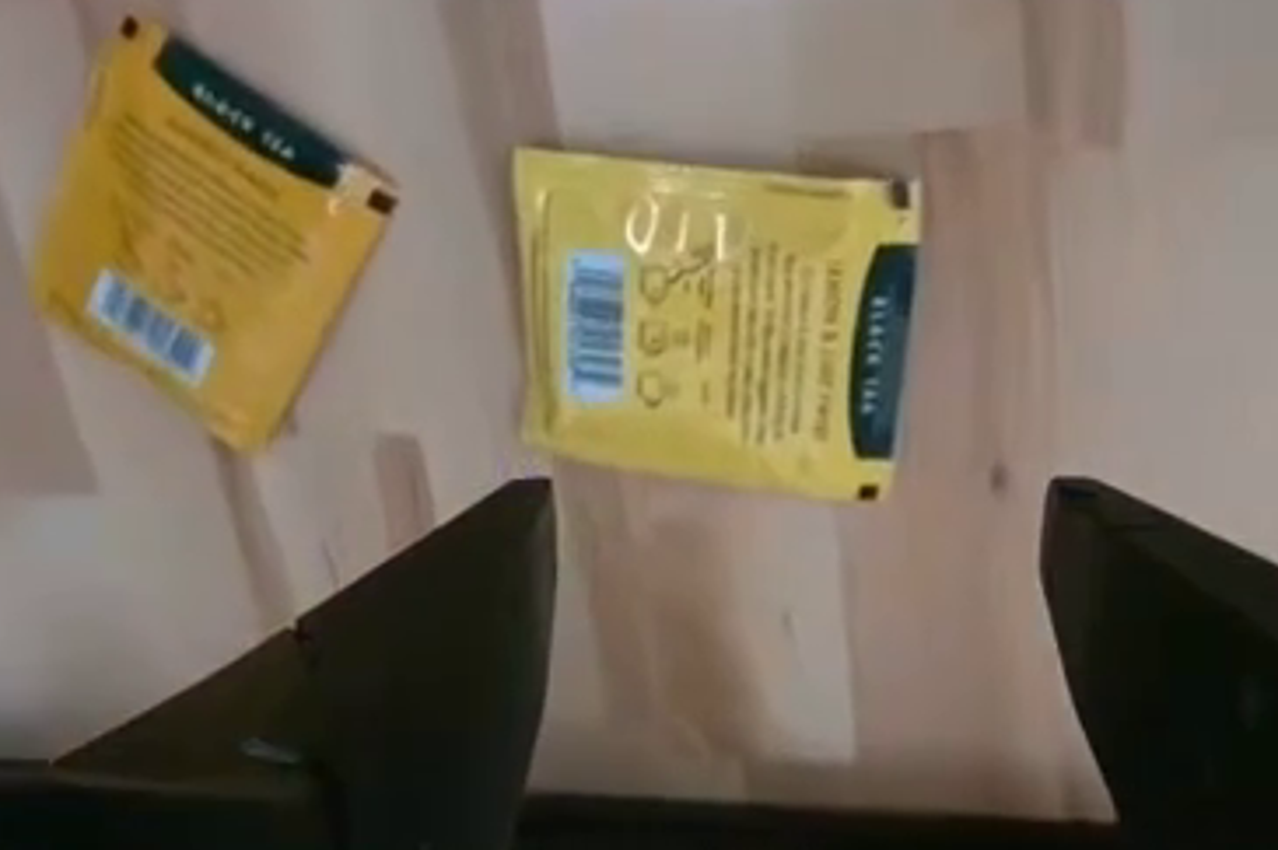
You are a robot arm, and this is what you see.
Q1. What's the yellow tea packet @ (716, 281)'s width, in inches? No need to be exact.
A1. Around 3 in.

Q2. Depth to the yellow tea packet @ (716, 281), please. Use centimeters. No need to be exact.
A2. Around 21 cm.

